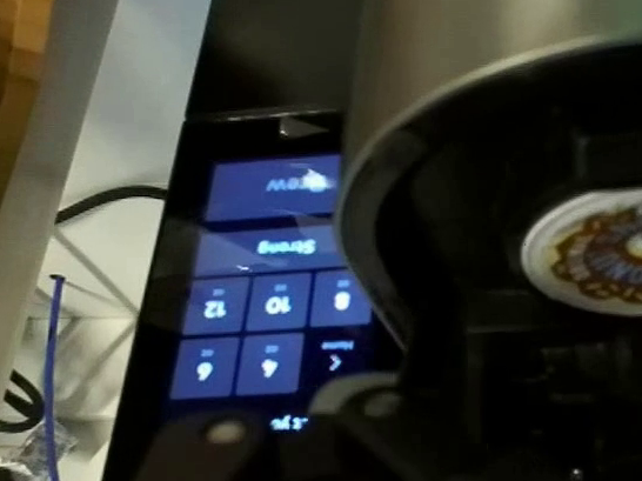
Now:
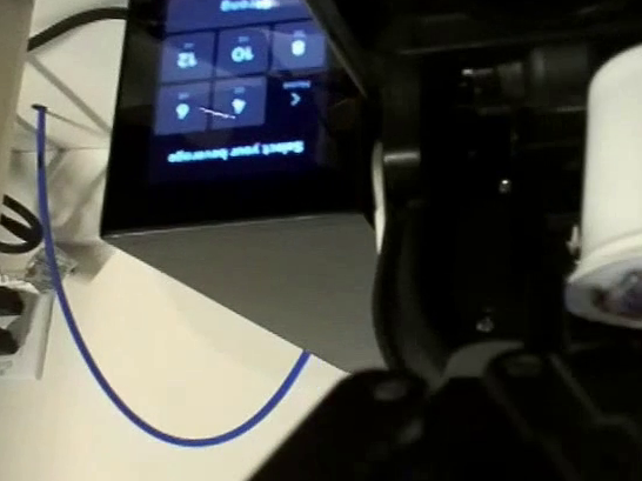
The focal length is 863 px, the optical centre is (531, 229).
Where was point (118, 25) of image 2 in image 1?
[154, 205]
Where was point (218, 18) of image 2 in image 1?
[253, 261]
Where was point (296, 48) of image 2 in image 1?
[340, 302]
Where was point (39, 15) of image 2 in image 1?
[70, 191]
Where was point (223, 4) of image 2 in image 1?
[261, 245]
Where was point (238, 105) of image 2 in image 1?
[268, 366]
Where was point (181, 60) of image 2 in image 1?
[209, 309]
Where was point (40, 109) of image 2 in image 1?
[58, 279]
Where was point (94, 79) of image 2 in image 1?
[121, 255]
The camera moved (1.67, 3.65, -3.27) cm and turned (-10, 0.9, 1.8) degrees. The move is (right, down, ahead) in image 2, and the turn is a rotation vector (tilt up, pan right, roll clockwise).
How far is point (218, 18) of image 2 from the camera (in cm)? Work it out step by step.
Same point in image 1: (253, 261)
Lens distortion: small
Corrected for the turn = (253, 261) rotated by (10, -0.9, -1.8) degrees = (234, 119)
Parallax in y = 119 - 18 = 101 px
Pixels from centre = 119 - 229 = -110 px
Depth = (focal length · move down - pixels from centre · move ahead) / parallax = (863 · 3.65 - (-110) · (-3.27)) / 101 = (3149.95 - 359.7) / 101 = 2790.25 / 101 = 27.6 cm
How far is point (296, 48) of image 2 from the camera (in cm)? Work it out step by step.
Same point in image 1: (340, 302)
Lens distortion: small
Corrected for the turn = (340, 302) rotated by (10, -0.9, -1.8) degrees = (326, 157)
Parallax in y = 157 - 48 = 109 px
Pixels from centre = 157 - 229 = -72 px
Depth = (focal length · move down - pixels from centre · move ahead) / parallax = (863 · 3.65 - (-72) · (-3.27)) / 109 = (3149.95 - 235.44) / 109 = 2914.51 / 109 = 26.7 cm
